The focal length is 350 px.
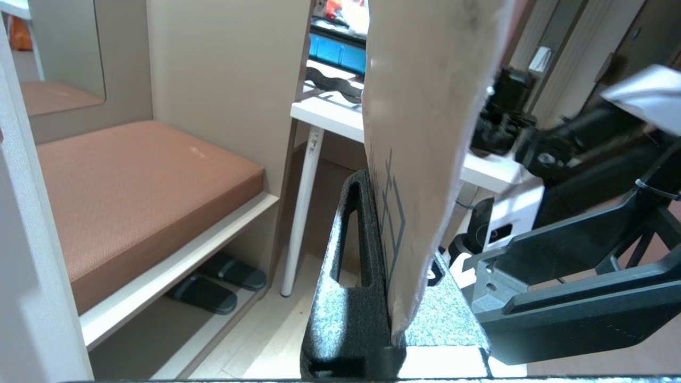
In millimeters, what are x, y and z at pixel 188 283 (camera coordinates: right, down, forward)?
(-487, 273, 1102)

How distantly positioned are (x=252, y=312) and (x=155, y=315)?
29.6 centimetres

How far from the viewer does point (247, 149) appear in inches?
40.43

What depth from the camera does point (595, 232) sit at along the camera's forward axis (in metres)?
0.246

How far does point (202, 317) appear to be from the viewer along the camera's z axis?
105.8 centimetres

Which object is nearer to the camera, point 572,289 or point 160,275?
point 572,289

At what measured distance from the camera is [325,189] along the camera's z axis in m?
1.948

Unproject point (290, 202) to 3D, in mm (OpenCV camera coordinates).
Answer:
(-166, 16, 1144)

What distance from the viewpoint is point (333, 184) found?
1.982m

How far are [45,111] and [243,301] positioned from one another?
0.743 m

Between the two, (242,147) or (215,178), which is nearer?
(215,178)

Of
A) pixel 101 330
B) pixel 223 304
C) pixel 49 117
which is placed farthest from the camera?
pixel 223 304

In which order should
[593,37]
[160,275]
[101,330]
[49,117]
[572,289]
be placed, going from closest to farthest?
[572,289]
[101,330]
[160,275]
[49,117]
[593,37]

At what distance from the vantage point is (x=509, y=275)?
28.4cm

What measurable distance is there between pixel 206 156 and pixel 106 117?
1.008 feet

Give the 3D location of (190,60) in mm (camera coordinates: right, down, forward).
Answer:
(-428, -391, 980)

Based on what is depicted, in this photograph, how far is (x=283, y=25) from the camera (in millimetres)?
835

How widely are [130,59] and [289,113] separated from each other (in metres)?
0.497

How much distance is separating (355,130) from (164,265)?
52.8 centimetres

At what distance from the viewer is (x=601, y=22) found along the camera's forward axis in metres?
2.570

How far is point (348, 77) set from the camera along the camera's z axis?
1133 millimetres

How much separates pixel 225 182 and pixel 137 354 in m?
0.517

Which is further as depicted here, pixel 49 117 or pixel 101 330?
pixel 49 117
